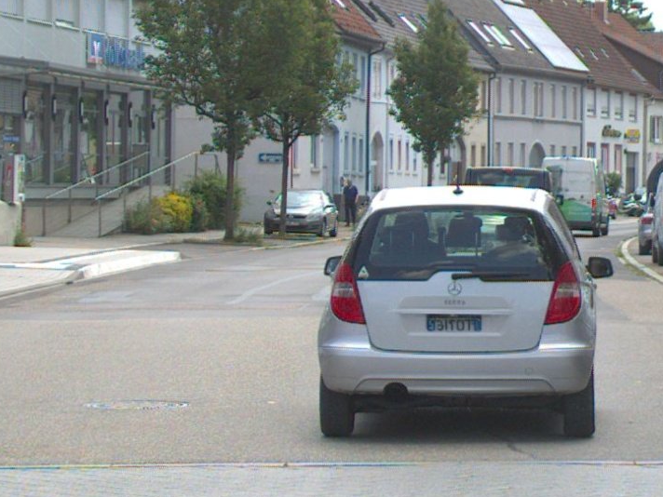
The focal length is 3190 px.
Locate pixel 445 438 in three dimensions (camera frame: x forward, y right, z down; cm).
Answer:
(2013, 72, 120)

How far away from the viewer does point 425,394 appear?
19761 millimetres

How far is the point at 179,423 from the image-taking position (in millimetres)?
21645

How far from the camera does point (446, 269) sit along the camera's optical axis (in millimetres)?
19446

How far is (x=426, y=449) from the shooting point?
19.4 metres

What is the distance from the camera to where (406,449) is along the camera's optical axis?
19.4 m

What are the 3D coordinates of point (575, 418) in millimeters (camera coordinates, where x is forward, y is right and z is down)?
(19713, 1504, 1045)

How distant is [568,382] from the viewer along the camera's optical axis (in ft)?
63.5

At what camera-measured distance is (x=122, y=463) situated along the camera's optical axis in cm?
1862

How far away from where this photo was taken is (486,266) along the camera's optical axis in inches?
770

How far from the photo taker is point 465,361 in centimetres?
1936

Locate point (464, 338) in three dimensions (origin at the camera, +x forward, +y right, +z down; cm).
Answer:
(1942, 81, 55)
